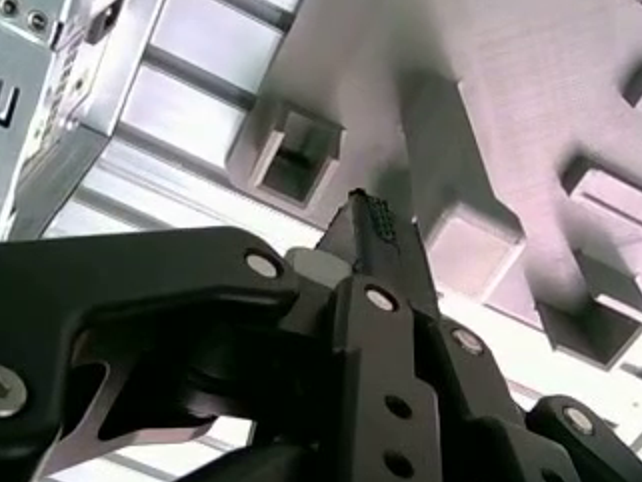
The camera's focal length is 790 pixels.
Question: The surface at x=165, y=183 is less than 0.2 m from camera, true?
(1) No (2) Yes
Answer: (1) No

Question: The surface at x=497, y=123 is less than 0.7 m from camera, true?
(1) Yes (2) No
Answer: (1) Yes

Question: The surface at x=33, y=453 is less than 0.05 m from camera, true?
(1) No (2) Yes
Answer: (1) No

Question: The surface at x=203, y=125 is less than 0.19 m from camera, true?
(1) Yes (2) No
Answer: (2) No

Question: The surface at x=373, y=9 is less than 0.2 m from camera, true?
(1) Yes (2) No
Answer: (2) No

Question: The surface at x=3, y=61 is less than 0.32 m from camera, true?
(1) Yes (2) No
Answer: (1) Yes

